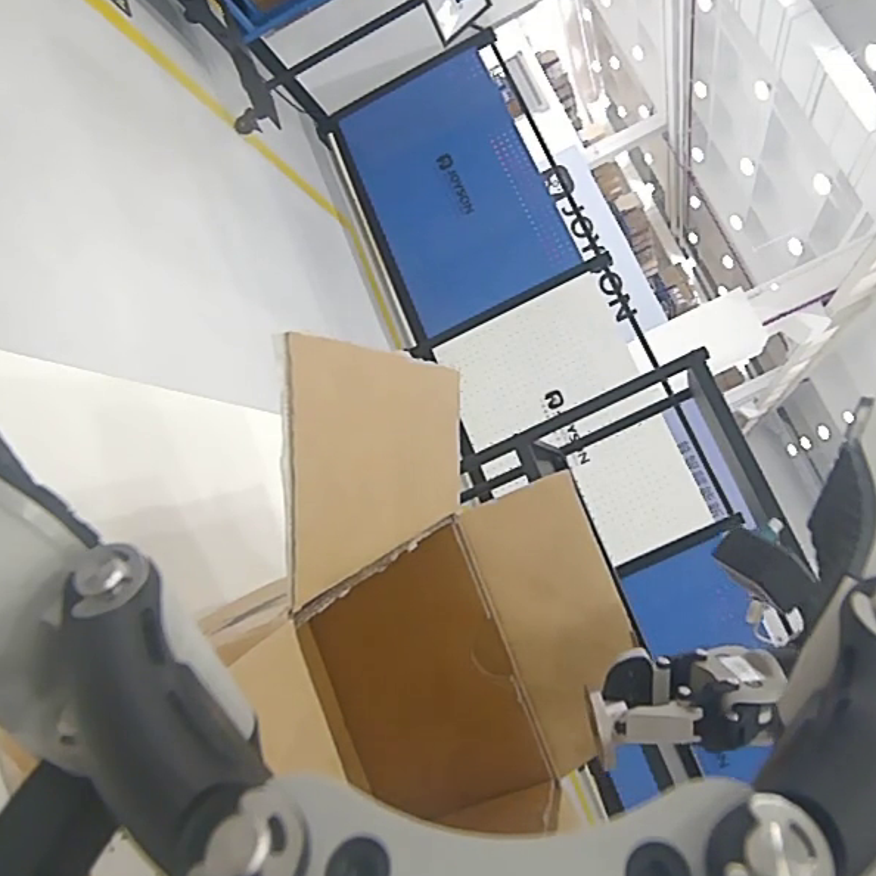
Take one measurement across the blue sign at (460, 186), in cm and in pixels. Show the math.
Physical size ~ 86.5 cm
Edges: (377, 226), (528, 155)
Size in pixels = sqrt((528 - 377)**2 + (226 - 155)**2) = 167 px
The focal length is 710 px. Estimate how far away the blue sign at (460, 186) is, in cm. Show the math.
Depth = focal length * physical size / size in pixels = 710 * 86.5 / 167 = 367.8 cm
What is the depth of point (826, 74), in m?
5.029
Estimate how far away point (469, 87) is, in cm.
375.0
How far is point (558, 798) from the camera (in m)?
0.539
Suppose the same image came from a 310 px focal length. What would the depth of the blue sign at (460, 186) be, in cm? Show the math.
Depth = focal length * physical size / size in pixels = 310 * 86.5 / 167 = 160.6 cm
